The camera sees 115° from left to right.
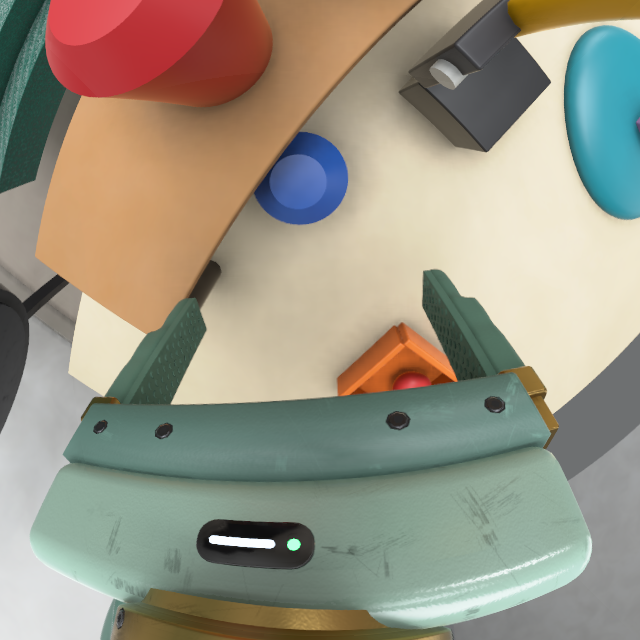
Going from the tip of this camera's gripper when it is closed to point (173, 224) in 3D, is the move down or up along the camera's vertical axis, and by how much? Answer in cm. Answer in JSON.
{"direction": "up", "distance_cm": 4.2}

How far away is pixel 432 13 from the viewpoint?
0.540 ft

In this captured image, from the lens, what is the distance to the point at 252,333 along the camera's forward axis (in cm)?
34.0

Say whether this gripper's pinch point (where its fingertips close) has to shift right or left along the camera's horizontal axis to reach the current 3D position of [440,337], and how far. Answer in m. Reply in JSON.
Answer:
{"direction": "right", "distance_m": 0.056}

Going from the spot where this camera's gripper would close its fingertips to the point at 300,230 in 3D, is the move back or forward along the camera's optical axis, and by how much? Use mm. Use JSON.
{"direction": "forward", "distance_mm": 126}

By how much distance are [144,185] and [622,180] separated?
0.431m

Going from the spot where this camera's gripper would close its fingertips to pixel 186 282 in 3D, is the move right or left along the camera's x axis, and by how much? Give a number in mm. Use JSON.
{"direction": "left", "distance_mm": 72}

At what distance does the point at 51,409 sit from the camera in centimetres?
100.6

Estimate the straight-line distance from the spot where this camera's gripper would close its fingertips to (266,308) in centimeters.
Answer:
17.8

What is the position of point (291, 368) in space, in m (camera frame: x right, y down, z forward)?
(-0.033, 0.057, 0.368)

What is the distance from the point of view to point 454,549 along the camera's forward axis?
3.5 cm

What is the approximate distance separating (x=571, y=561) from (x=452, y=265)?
0.299 m

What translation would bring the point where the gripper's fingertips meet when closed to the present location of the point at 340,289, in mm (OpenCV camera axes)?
(26, -21, 159)

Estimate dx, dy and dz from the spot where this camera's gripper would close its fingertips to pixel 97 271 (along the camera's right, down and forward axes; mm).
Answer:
(-136, -22, 15)

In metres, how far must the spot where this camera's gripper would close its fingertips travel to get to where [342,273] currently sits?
0.156

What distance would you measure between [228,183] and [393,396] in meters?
0.130

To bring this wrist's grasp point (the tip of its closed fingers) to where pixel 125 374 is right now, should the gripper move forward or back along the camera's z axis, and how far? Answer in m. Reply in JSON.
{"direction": "back", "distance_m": 0.050}

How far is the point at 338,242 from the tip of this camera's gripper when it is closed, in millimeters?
148

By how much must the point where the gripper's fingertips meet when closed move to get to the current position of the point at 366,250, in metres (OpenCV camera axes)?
(0.049, -0.055, 0.137)

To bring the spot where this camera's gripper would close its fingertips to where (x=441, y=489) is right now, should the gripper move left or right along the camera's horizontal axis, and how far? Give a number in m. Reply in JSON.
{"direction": "right", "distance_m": 0.025}
